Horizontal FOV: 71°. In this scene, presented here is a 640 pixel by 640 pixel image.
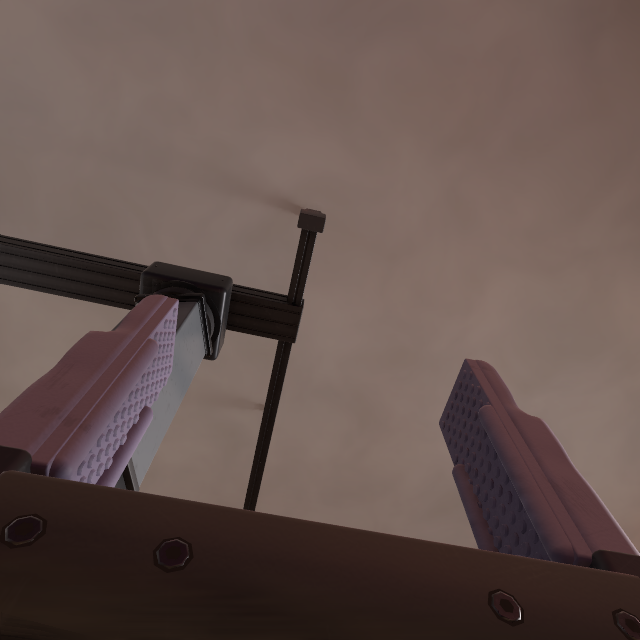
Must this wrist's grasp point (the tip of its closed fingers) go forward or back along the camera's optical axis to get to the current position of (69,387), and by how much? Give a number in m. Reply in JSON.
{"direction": "back", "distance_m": 0.060}

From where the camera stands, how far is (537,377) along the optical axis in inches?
75.04

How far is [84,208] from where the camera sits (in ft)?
5.34

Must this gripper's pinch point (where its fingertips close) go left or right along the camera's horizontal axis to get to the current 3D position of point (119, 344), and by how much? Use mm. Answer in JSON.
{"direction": "left", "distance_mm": 48}

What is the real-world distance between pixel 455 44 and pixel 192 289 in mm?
1110

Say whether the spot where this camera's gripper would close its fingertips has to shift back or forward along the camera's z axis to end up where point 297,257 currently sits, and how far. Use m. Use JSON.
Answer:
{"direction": "forward", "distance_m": 1.099}

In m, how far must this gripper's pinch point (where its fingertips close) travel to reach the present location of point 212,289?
1.04

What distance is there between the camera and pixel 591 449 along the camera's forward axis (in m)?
2.06

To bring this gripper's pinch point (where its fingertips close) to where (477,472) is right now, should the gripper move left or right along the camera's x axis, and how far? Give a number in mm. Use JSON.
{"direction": "right", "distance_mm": 45}

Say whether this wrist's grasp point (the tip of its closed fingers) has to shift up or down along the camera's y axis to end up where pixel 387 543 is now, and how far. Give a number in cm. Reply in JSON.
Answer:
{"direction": "down", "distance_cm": 1.6}

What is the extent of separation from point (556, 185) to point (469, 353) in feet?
2.31

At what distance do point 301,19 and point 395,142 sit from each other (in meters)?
0.47

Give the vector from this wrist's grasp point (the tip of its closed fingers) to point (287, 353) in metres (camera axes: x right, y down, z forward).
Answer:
(-0.098, 0.087, 1.226)

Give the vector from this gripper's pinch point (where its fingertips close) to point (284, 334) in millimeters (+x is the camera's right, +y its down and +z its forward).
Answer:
(-104, 28, 1182)

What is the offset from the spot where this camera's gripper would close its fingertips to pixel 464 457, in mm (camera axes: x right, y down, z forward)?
(45, 26, -17)

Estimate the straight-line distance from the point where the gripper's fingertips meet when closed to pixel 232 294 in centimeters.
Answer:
115.6

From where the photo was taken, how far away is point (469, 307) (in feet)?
5.82

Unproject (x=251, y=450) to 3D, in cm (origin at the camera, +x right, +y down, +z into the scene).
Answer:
(-31.7, 60.4, 208.6)

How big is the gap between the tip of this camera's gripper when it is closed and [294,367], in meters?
1.76

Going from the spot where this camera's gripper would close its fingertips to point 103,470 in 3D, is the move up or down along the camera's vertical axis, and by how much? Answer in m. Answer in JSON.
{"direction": "down", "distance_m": 0.019}
